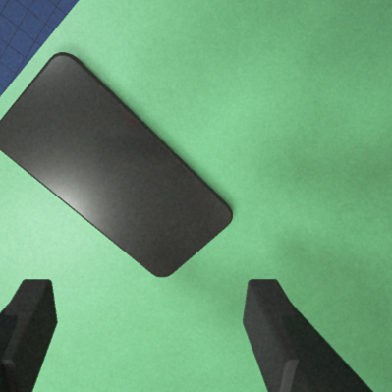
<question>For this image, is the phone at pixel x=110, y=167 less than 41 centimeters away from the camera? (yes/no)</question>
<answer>yes</answer>
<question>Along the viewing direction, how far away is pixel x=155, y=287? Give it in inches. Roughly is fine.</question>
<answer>9 inches</answer>
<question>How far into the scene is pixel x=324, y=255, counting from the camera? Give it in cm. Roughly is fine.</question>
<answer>24 centimeters</answer>
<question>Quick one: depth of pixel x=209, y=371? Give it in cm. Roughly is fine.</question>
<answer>26 centimeters</answer>
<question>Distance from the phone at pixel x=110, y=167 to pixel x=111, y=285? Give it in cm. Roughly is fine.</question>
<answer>9 centimeters</answer>
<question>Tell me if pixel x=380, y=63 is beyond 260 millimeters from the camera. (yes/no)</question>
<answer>no</answer>
